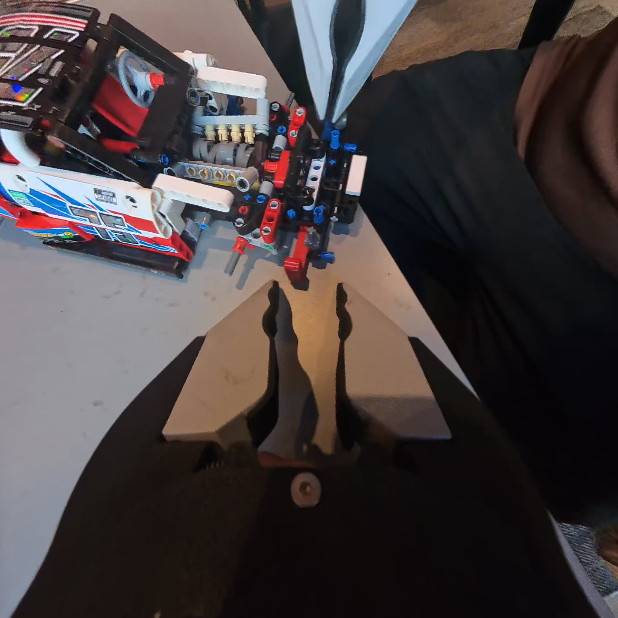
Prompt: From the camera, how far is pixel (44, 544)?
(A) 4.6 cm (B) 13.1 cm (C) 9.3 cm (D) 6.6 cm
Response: B

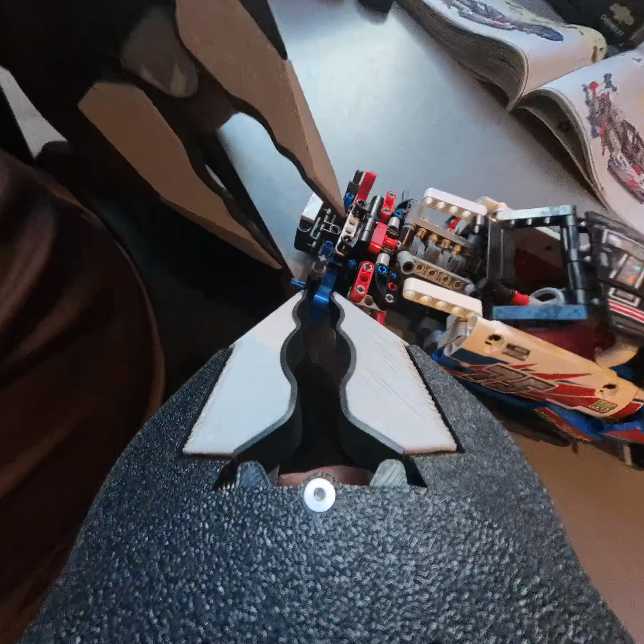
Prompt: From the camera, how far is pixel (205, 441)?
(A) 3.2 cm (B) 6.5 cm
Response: B

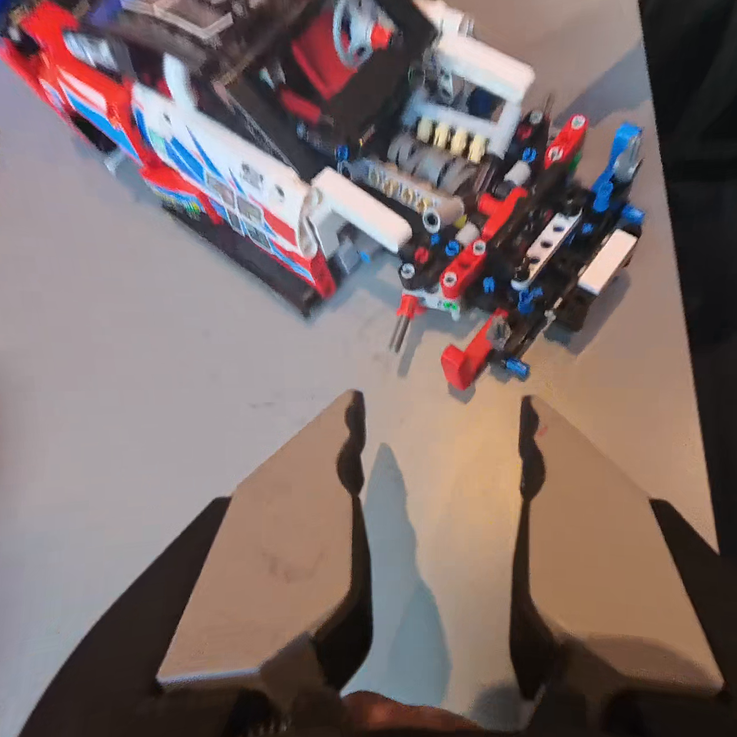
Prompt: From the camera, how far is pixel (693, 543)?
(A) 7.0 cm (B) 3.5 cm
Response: A

